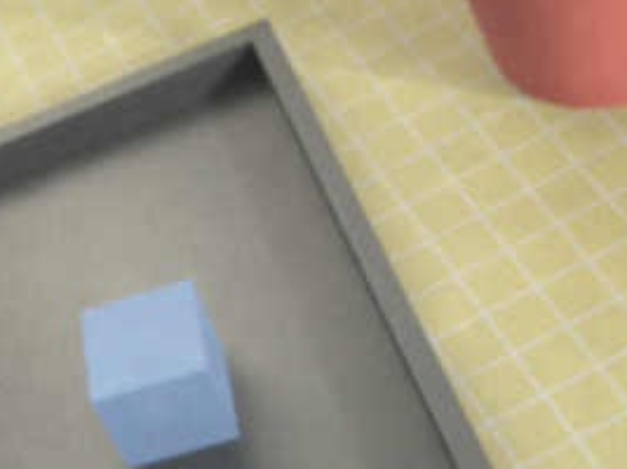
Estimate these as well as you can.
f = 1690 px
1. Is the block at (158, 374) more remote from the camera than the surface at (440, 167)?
No.
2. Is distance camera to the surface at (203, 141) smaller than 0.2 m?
No.
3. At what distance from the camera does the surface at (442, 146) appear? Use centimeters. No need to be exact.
Somewhere near 43 cm.
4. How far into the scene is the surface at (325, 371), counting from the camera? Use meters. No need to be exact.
Maybe 0.39 m.
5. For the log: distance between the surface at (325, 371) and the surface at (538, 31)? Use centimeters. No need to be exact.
Roughly 10 cm in a straight line.
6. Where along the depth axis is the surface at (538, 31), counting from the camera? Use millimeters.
403 mm, roughly.
